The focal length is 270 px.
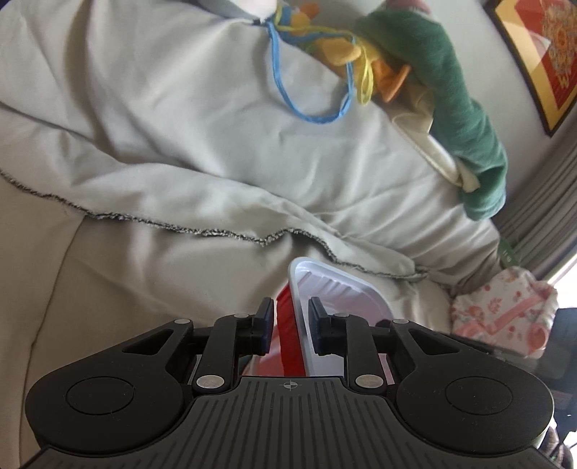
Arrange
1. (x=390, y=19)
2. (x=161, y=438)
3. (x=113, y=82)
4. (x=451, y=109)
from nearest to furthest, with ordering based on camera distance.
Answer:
(x=161, y=438), (x=113, y=82), (x=390, y=19), (x=451, y=109)

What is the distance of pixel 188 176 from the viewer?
0.380 m

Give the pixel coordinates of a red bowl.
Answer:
(287, 325)

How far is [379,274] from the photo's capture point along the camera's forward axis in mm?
563

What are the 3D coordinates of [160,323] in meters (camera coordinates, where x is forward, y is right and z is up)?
(0.254, -0.140, -0.090)

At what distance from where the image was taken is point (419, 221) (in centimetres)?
61.0

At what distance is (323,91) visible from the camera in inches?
15.24

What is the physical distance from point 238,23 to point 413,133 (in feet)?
1.178

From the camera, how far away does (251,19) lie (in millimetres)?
307

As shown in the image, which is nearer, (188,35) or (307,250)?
(188,35)

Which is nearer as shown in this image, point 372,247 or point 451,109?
point 451,109

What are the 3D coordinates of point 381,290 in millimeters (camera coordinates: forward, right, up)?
(531, 186, -106)

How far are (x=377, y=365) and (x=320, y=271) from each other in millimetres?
118

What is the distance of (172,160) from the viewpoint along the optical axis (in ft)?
1.272

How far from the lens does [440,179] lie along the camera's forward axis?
543mm

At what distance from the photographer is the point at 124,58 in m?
0.259

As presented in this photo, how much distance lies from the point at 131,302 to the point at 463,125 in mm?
585

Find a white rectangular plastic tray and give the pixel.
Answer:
[335, 289]

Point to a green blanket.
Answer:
(462, 119)

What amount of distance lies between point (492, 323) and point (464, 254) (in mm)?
244
